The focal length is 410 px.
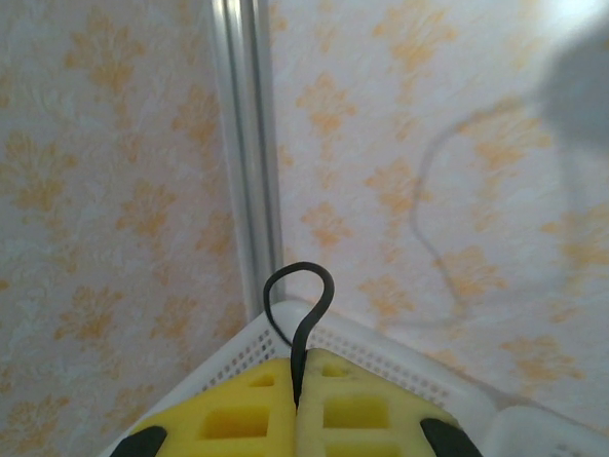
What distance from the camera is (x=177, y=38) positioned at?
1.021 ft

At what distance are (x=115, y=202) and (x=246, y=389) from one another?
10.92 inches

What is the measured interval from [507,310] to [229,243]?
0.276 meters

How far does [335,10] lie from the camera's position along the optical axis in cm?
30.5

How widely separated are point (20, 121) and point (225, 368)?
0.962ft

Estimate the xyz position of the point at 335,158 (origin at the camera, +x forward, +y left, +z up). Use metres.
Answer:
(0.370, -0.028, 0.064)

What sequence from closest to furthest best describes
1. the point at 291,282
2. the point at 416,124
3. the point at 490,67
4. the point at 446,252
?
the point at 490,67 < the point at 416,124 < the point at 446,252 < the point at 291,282

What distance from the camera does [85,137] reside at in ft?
0.906

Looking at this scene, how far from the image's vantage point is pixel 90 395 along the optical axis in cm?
34.5

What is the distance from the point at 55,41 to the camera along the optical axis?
0.799ft

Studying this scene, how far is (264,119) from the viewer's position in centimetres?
38.0

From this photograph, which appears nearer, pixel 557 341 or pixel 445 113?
pixel 445 113

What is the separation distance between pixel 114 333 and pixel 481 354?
332mm

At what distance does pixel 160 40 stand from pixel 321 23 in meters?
0.125

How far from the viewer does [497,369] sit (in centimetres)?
37.3

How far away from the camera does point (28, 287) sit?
0.899 feet

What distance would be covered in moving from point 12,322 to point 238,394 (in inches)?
10.92

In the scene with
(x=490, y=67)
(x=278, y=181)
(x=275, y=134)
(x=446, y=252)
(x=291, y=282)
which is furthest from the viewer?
(x=291, y=282)

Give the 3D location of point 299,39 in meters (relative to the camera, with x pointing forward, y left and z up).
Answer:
(0.334, 0.004, 0.157)

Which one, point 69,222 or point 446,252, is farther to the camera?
point 446,252

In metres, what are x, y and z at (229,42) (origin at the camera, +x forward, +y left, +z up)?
(0.336, 0.063, 0.156)

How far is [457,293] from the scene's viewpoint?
361 millimetres

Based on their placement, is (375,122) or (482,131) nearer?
(482,131)
